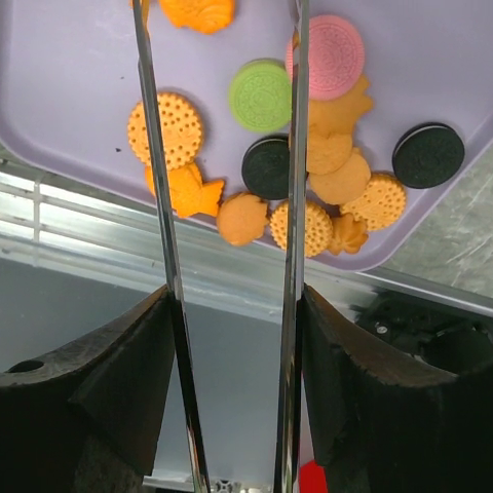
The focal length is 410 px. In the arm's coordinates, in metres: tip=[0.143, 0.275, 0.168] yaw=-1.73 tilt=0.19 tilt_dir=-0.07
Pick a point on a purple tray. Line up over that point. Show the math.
Purple tray: at (461, 64)
Spot straight below the gripper: (249, 131)
Gap right in the picture ≈ 0.128 m
Gap up in the picture ≈ 0.039 m
Picture right, in the arm's axes = (cos(yaw), sin(yaw)) = (cos(-1.73), sin(-1.73)) = (-0.159, -0.987)
Picture up, in the arm's axes = (-sin(yaw), cos(yaw)) = (0.987, -0.159)
Move = gap right × picture right + gap up × picture up = 0.128 × (-0.159, -0.987) + 0.039 × (0.987, -0.159) = (0.018, -0.133) m
New position = tip + move = (0.143, 0.275) + (0.018, -0.133) = (0.161, 0.142) m
Distance to move = √(0.018² + (-0.133)²) = 0.134 m
Lined up before the move (within 0.02 m)? 0.134 ≥ 0.02, so no
